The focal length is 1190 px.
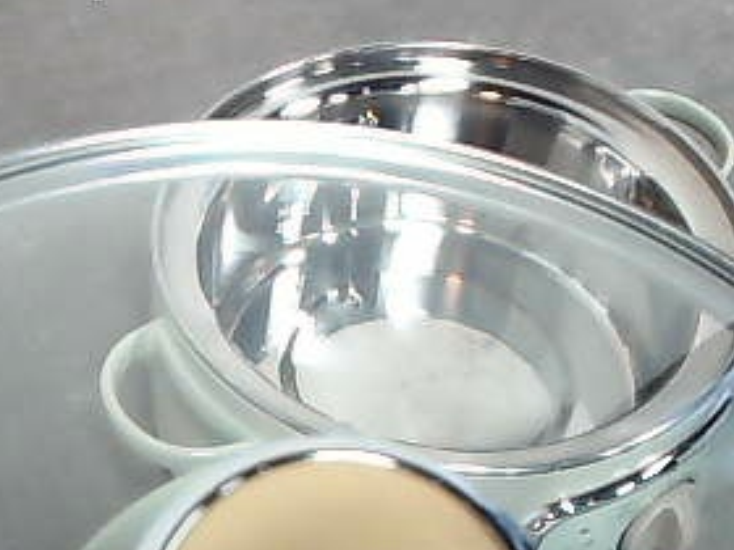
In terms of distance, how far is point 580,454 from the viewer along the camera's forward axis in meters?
0.37

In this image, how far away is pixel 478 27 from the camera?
0.79m

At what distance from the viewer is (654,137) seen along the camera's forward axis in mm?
535

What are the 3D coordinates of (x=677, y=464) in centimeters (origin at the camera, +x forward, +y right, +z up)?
(39.6, 10.3, -6.3)

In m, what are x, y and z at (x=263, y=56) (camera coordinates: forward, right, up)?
(0.759, -0.065, 0.137)

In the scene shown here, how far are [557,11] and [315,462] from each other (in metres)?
0.73

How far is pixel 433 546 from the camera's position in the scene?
111 millimetres

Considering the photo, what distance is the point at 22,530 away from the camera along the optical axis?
490mm

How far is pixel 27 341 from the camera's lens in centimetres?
47.4

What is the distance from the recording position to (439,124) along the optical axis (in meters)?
0.56

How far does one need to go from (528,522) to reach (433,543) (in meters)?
0.29

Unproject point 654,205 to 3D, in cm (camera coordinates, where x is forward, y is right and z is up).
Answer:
(52.7, 12.5, 3.0)

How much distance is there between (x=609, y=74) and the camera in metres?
0.77

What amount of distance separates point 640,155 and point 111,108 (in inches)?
13.45

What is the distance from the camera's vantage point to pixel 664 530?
0.45m
